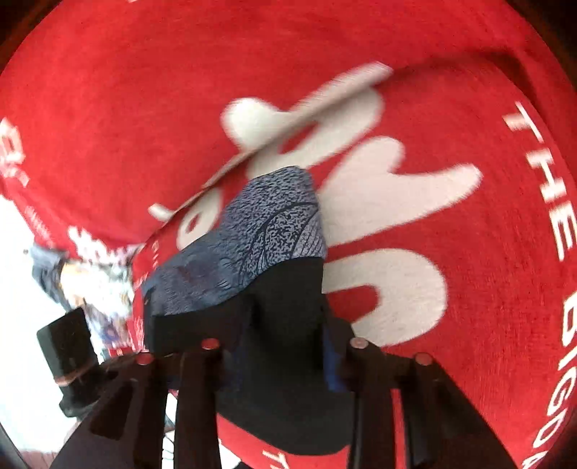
How far back from the lens is the spot at pixel (259, 368), in cm? A rough figure will do. Leave out the unit.
12
Give the depth of the spot at pixel (317, 398) relative to the camera. (in cm) A rough figure will do. Leave out the unit.
10
How far would I have to move to get from the spot at pixel (378, 117) to the spot at pixel (334, 211) in a straight line, in cm? A rough figure will do. Leave out the unit.
8
How far does the camera sit from the spot at pixel (216, 368), in cm? A rough figure will do. Leave out the unit.
7
Which is the closer of the two, the spot at pixel (378, 117) or the spot at pixel (185, 202)?
spot at pixel (378, 117)
From where this photo was taken, how far away is the spot at pixel (334, 211), in cm? A rough figure will do. Leave out the unit.
16
Estimate the distance from the camera to the spot at pixel (416, 120). (in cm) A rough figure will do. Leave out the unit.
12
